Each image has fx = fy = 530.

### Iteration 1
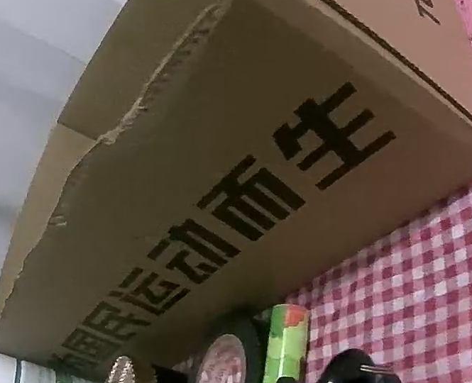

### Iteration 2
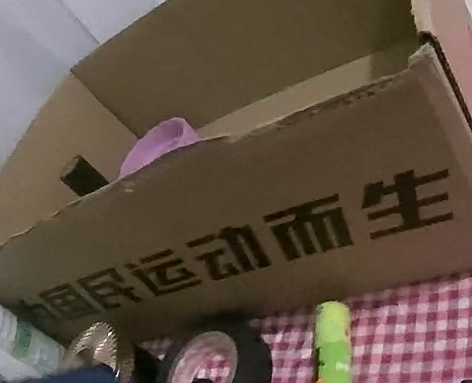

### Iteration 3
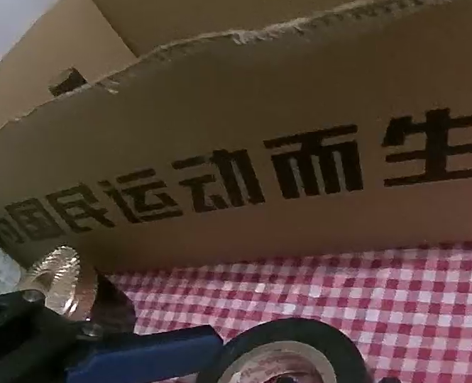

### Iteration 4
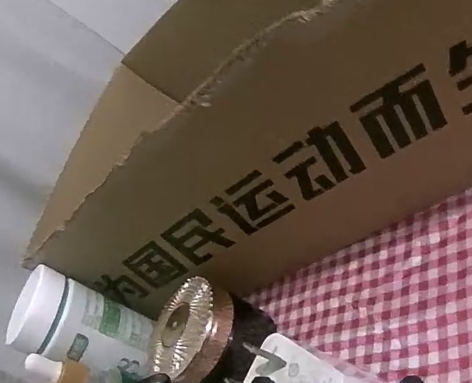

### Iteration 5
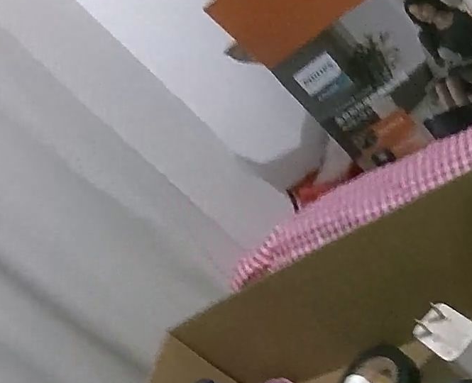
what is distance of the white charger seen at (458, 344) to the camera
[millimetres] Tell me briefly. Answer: Its depth is about 274 millimeters.
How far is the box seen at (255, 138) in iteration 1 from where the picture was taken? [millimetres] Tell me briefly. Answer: Roughly 160 millimeters from the viewpoint.
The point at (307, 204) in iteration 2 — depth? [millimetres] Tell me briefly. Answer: Looks like 194 millimeters.
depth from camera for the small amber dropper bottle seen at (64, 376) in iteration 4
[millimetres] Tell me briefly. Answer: About 257 millimeters.
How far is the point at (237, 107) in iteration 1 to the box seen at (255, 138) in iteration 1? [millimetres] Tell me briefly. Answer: approx 14 millimeters
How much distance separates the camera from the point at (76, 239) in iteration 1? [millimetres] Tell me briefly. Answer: Roughly 205 millimeters from the viewpoint.
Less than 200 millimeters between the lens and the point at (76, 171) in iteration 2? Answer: No.
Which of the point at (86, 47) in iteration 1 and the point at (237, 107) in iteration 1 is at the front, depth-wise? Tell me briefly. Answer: The point at (237, 107) in iteration 1 is nearer the lens.
